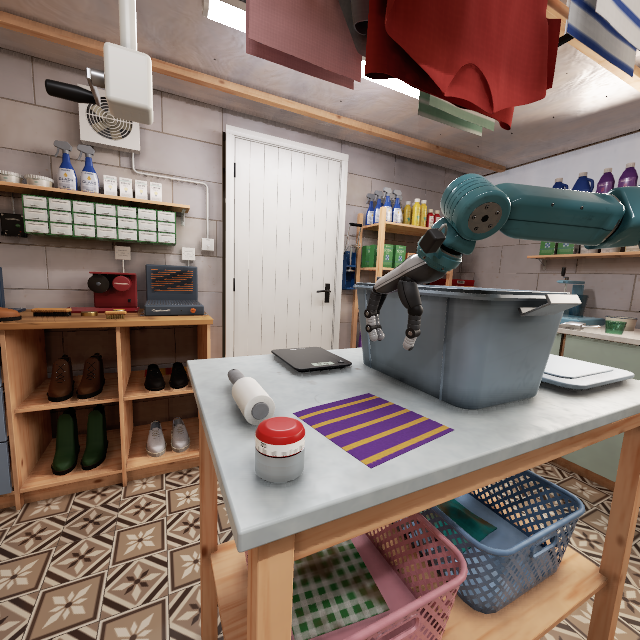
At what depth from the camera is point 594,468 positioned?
1.81 meters

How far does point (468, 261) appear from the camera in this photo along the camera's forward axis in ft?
10.43

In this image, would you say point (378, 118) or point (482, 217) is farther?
point (378, 118)

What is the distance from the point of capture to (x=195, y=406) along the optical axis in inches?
88.82

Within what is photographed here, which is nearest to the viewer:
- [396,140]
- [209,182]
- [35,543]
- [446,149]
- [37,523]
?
[35,543]

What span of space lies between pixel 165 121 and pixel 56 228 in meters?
0.90

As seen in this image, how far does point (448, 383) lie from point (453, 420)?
85mm

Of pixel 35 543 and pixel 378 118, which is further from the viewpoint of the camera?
pixel 378 118

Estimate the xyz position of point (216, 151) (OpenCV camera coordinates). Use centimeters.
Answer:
(-68.3, -111.2, 208.8)

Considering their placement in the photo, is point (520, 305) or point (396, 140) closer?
point (520, 305)

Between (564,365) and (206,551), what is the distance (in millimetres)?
1142

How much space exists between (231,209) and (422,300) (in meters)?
1.75

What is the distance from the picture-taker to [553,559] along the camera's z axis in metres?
0.94

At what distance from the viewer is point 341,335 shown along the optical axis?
8.935ft

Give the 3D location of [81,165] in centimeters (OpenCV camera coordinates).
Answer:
(-134.8, -87.3, 178.9)

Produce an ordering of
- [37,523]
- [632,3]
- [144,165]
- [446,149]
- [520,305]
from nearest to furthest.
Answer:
[520,305], [632,3], [37,523], [144,165], [446,149]

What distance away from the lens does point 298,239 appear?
91.25 inches

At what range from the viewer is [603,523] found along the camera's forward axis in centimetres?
153.5

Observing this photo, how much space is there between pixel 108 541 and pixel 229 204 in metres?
1.85

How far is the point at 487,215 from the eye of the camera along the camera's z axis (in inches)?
15.29

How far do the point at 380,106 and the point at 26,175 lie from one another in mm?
1987

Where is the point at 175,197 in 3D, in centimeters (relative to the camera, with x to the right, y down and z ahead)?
(-92.2, -78.2, 202.1)

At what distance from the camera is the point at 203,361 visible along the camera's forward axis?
2.883ft
